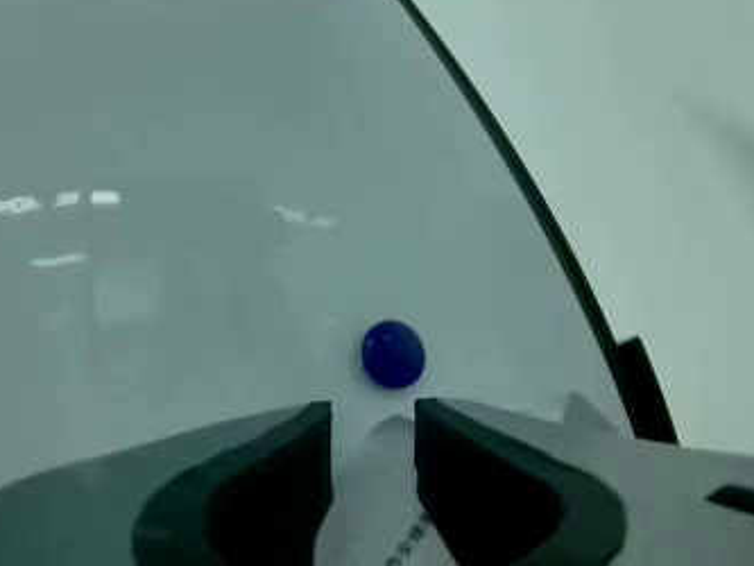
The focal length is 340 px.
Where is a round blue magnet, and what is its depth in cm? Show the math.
Position in the image: (392, 356)
Endpoints: (392, 320), (392, 388)
Span in pixels = 388 - 320 = 68 px
Actual span ~ 2.9 cm
Depth = focal length * actual span / span in pixels = 340 * 2.9 / 68 = 14.5 cm
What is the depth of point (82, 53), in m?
0.150
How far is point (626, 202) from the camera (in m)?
0.544
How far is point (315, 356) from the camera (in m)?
0.133
